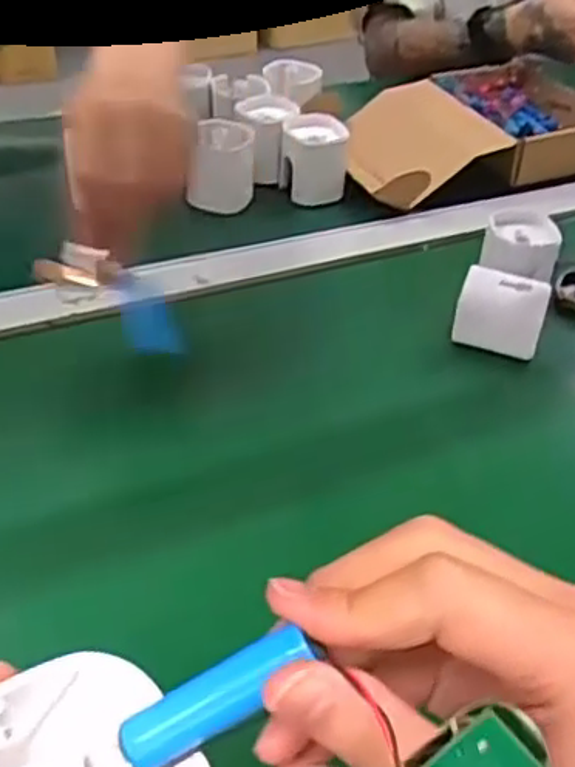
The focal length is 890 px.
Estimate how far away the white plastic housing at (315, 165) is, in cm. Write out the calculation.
Endpoints: (315, 112), (315, 207)
Physical span: about 8.8 cm
Span in pixels = 207 - 112 = 95 px
Depth = focal length * physical span / span in pixels = 890 * 8.8 / 95 = 82.4 cm
